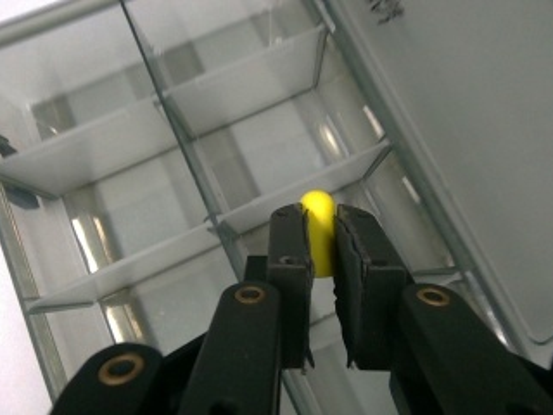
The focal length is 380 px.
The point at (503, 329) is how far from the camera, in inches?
5.1 inches.
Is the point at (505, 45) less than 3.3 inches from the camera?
No.
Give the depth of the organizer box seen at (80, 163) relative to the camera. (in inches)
5.7 inches.
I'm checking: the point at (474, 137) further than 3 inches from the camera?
Yes.
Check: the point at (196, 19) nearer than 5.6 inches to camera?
No.
